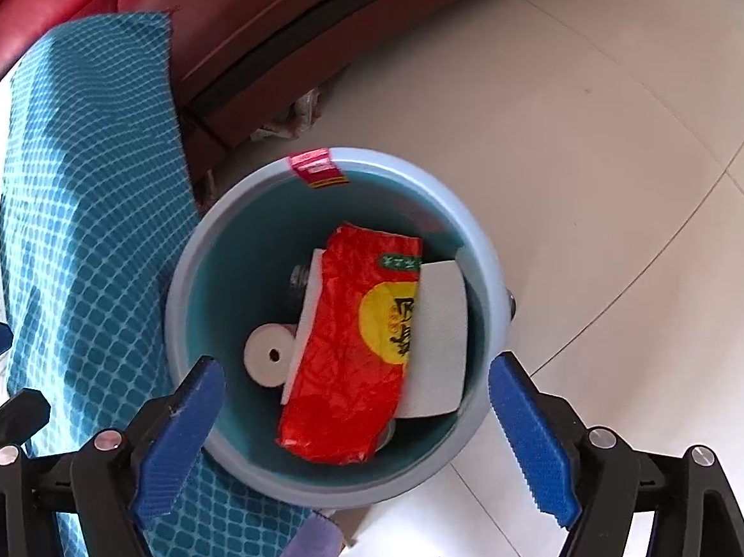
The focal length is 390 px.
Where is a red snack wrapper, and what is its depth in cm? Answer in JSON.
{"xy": [356, 349], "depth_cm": 29.2}
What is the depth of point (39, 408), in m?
0.112
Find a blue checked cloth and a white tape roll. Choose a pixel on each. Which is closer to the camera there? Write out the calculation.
Blue checked cloth: at (87, 242), depth ≈ 22.8 cm
White tape roll: at (271, 353), depth ≈ 31.3 cm
Compare the depths: 22.8 < 31.3
Closer to the camera: blue checked cloth
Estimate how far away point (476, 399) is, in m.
0.194
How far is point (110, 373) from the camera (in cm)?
19.9
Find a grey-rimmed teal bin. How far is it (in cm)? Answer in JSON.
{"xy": [234, 203], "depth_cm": 27.5}
